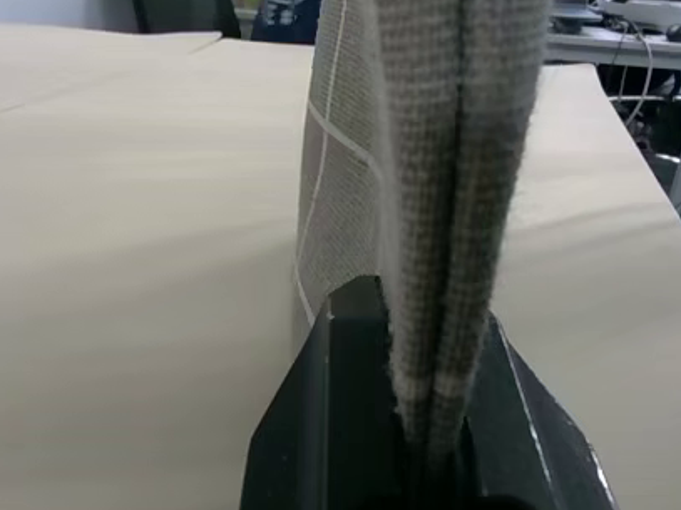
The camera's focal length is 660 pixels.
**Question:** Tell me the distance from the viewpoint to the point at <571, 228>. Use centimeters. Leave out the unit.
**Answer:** 29.3

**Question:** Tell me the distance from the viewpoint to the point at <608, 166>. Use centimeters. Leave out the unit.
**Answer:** 38.4

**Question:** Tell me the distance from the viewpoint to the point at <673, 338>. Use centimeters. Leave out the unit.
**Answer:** 21.4

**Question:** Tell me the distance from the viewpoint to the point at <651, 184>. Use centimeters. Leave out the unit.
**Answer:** 36.0

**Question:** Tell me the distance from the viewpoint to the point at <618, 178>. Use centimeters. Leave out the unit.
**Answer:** 36.4

